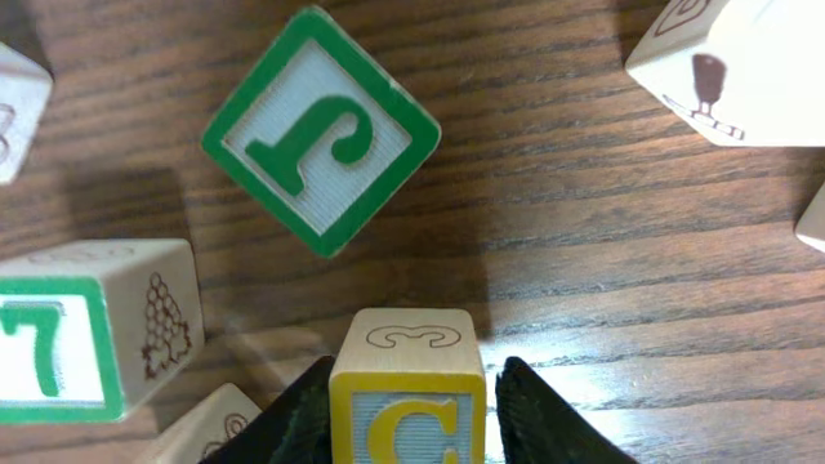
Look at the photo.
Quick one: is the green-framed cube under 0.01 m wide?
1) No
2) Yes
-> 1
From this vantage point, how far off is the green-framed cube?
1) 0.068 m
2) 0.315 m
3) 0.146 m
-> 1
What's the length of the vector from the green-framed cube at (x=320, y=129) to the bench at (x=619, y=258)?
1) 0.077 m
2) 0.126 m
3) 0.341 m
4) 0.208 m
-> 1
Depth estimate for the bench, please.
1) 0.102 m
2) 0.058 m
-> 1
